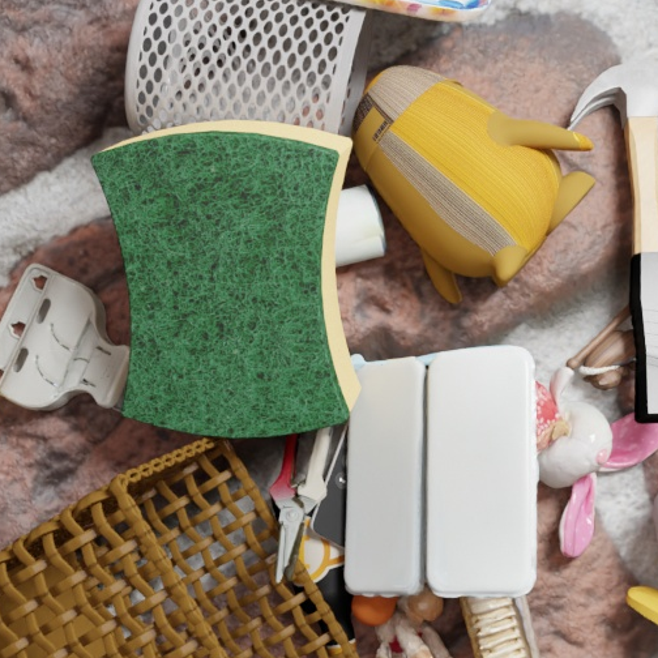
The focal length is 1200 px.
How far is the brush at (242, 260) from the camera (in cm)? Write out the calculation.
Edge pixels: (228, 122), (228, 438)
Physical size across the view ≈ 26.2 cm
Size in the image = 438 - 122 = 316 px
Depth = focal length · physical size / size in the image = 1200 · 26.2 / 316 = 99.5 cm
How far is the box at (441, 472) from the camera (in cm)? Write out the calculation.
Edge pixels: (447, 350), (447, 599)
Physical size across the view ≈ 20.9 cm
Size in the image = 599 - 350 = 249 px
Depth = focal length · physical size / size in the image = 1200 · 20.9 / 249 = 100.7 cm
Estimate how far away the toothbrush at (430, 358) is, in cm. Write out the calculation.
Edge pixels: (350, 357), (516, 348)
Physical size across the view ≈ 15.4 cm
Size in the image = √((516 - 350)² + (357 - 348)²) = 166 px
Depth = focal length · physical size / size in the image = 1200 · 15.4 / 166 = 111.3 cm
